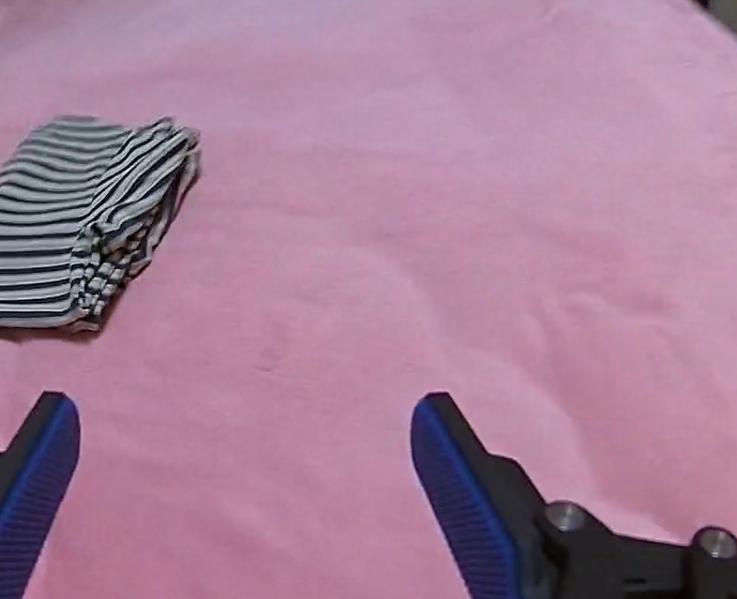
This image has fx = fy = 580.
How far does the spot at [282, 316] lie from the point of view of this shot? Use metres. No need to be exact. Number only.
0.46
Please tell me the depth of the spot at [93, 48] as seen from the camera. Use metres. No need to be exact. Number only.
0.91
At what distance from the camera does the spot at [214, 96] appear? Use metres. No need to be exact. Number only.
0.72
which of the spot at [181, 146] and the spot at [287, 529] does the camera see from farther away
spot at [181, 146]
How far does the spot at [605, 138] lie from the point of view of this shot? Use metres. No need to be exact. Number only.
0.59
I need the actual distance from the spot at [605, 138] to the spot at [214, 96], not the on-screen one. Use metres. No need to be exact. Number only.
0.50
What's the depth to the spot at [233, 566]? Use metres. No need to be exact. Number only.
0.33
